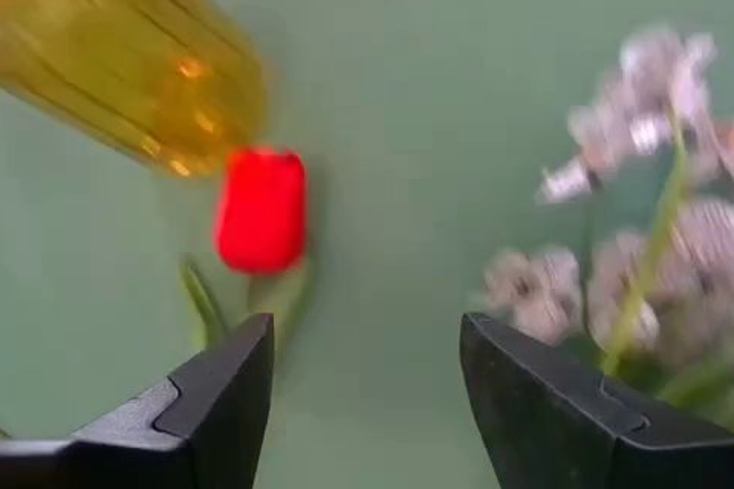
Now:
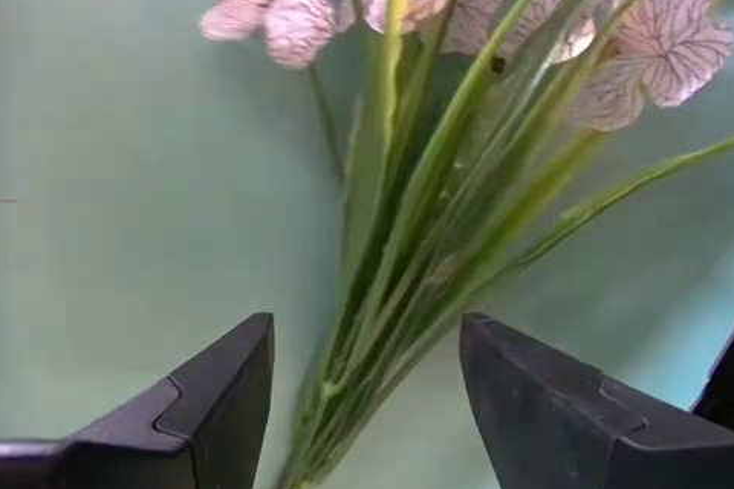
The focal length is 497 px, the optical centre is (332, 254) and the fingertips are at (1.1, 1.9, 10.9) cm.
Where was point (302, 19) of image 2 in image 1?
[544, 319]
